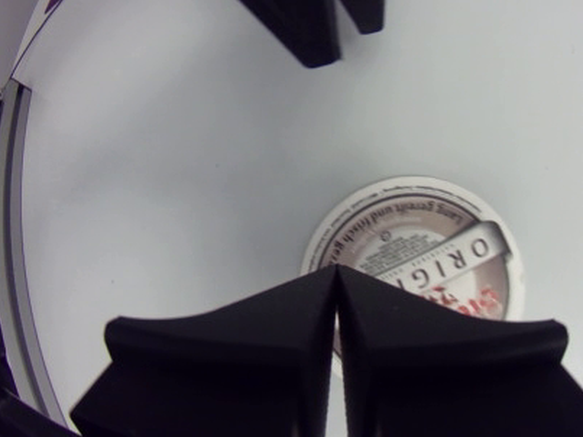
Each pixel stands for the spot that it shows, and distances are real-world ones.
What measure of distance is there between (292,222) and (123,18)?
0.275 m

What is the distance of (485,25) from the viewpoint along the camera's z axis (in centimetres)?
13.9

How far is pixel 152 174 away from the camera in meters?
0.190

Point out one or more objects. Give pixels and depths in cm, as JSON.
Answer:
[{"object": "coaster", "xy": [401, 238], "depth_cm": 13.7}]

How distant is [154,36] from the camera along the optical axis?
0.222 m

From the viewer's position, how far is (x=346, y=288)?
9.5 centimetres

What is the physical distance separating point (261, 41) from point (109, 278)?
0.178 m

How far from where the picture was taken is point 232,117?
17.7 centimetres

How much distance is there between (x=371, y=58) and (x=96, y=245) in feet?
0.686

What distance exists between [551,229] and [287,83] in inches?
6.12

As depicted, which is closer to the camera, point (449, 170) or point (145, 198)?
point (449, 170)

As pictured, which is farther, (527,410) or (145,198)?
(145,198)

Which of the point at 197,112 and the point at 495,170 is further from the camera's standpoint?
the point at 197,112

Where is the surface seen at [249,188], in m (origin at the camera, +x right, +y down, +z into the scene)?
(-0.021, -0.015, 0.165)

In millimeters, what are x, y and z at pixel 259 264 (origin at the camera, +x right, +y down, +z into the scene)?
(-15, 22, 157)

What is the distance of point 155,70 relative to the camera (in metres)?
0.210

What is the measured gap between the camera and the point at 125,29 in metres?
0.242

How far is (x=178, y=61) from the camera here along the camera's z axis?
20.4cm
